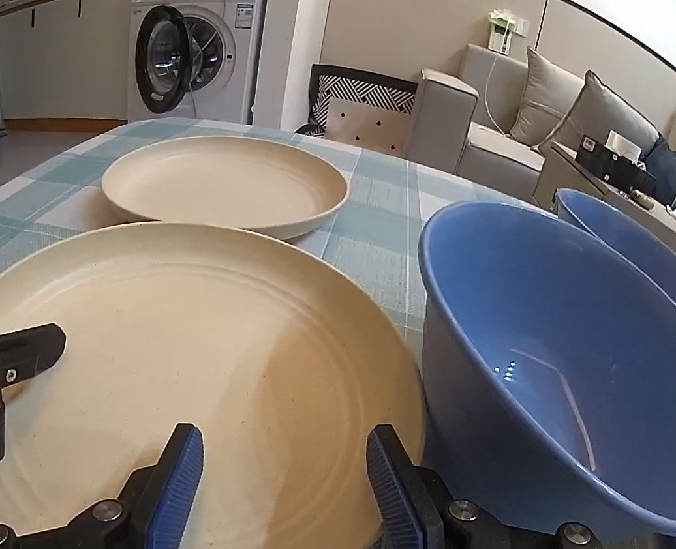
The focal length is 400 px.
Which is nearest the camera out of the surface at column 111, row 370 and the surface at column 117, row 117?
the surface at column 111, row 370
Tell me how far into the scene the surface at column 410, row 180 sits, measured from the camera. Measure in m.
roughly 0.45 metres
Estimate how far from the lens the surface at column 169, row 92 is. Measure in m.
roughly 1.35 metres
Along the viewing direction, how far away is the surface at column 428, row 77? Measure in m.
roughly 1.20 metres
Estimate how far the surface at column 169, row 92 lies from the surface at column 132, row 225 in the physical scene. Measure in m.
roughly 1.45 metres
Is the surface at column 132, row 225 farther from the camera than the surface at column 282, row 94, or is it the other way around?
the surface at column 282, row 94
